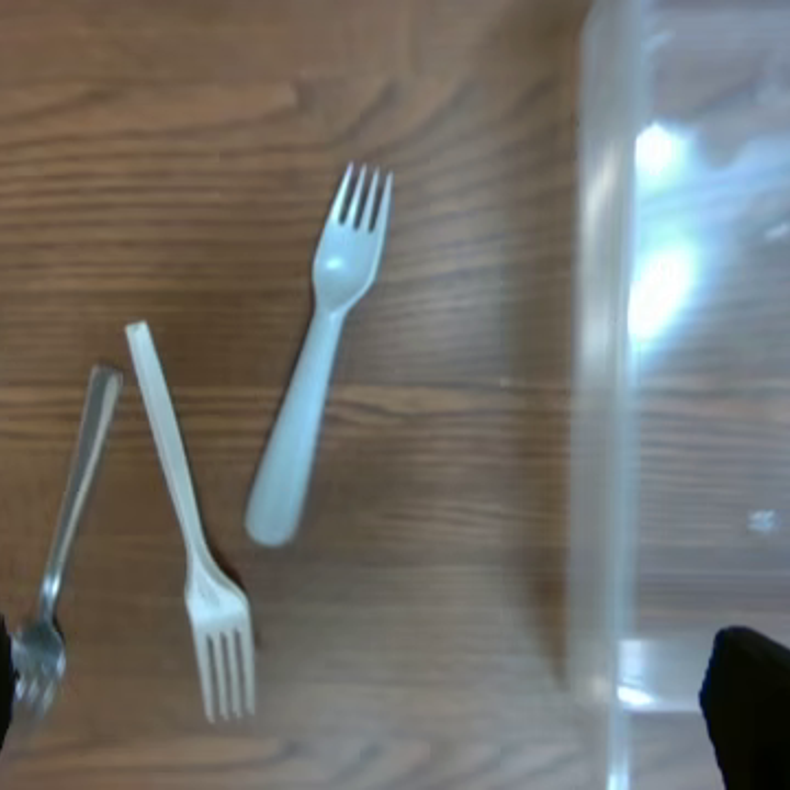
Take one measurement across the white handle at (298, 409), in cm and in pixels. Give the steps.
Actual span ≈ 10.1 cm
Edge pixels: (266, 542), (323, 312)
Apparent span = √((323 − 266)² + (542 − 312)²) = 237 px
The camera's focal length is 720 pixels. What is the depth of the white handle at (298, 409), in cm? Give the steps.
Distance = focal length × actual span ÷ apparent span = 720 × 10.1 ÷ 237 = 30.7 cm
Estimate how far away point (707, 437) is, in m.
0.29
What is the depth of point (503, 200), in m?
0.29
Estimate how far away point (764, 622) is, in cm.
30.4
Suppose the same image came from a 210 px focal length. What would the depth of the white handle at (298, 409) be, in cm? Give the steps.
Distance = focal length × actual span ÷ apparent span = 210 × 10.1 ÷ 237 = 8.9 cm
